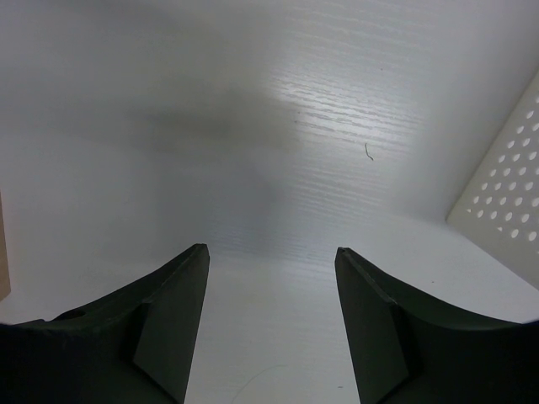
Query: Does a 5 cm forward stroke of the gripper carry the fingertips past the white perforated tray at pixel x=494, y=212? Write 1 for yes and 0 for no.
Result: 1
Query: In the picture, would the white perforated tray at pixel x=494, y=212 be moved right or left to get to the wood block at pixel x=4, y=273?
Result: Left.
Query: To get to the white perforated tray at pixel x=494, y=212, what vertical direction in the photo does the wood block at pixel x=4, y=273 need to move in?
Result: Up.
